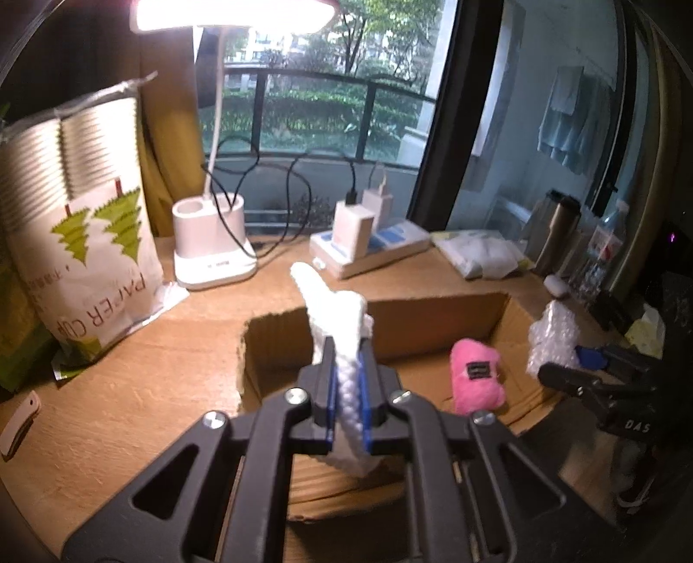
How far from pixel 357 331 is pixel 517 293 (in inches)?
14.92

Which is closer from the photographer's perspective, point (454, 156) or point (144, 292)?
point (144, 292)

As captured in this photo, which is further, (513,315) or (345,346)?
(513,315)

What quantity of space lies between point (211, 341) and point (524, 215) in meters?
2.242

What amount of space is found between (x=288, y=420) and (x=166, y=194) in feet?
1.148

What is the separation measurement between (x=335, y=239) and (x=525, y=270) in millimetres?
387

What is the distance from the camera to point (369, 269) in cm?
35.5

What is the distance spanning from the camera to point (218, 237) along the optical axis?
285 mm

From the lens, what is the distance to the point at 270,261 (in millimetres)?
335

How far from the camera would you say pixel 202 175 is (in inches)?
11.02

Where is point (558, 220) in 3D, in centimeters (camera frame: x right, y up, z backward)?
(40.0, 10.9, -36.8)

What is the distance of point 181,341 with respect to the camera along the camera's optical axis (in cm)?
21.2

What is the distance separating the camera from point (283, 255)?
35.2cm

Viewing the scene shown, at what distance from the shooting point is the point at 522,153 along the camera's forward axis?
1574 mm

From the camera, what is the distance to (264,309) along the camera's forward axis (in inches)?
10.56

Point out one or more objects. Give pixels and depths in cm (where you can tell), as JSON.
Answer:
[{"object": "white paper towel", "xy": [341, 328], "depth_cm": 12.2}, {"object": "open cardboard box", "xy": [433, 312], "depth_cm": 22.4}, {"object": "paper-cup pack", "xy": [73, 242]}, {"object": "pink plush", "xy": [476, 381], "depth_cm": 19.3}]

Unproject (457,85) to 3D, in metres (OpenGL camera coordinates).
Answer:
(0.212, 0.362, -0.363)

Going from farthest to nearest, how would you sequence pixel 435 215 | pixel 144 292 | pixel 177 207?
1. pixel 435 215
2. pixel 177 207
3. pixel 144 292
